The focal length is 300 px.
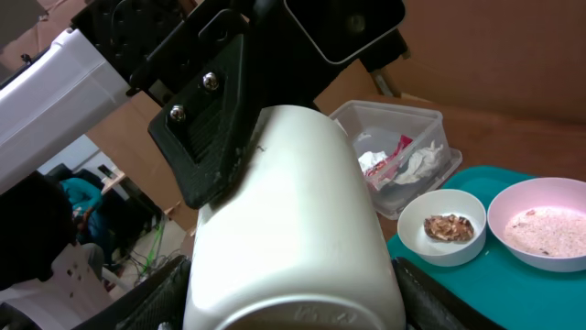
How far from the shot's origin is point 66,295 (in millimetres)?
306

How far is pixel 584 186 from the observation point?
1.145 feet

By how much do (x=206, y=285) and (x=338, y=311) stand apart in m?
0.031

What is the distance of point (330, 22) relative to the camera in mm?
137

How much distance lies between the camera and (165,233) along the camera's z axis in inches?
128.09

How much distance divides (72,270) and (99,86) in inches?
8.67

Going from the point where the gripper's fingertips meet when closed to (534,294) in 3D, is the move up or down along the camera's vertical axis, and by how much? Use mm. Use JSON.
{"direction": "down", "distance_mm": 114}

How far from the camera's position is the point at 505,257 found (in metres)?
0.380

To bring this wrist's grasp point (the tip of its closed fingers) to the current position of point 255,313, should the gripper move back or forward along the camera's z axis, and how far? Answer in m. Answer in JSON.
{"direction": "back", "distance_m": 0.030}

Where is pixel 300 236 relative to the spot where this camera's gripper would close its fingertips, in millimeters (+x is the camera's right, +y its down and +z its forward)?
(3, -17, -23)

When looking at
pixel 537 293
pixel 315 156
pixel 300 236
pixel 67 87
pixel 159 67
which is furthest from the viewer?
pixel 537 293

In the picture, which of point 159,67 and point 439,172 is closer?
point 159,67

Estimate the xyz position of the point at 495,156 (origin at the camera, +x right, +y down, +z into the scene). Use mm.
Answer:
(357, -12, 512)

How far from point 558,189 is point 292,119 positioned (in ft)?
1.407

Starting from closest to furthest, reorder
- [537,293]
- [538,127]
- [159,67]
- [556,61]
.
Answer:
[159,67]
[537,293]
[556,61]
[538,127]

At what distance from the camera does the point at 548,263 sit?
0.327 metres

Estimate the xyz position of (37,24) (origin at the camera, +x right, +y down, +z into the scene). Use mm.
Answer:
(-593, -325, 689)

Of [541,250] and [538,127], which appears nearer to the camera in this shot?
[541,250]

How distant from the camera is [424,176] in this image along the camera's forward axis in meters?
0.547

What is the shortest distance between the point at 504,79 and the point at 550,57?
0.095m

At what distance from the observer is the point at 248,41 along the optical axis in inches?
4.82

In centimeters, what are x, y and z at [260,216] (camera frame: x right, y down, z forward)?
(-0.8, 1.4, 7.8)

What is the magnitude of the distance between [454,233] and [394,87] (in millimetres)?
576

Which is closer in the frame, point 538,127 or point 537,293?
point 537,293

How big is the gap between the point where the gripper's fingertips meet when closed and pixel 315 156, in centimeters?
3.8

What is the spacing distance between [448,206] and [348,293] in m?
0.447

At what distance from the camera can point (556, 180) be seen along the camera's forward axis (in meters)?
0.369
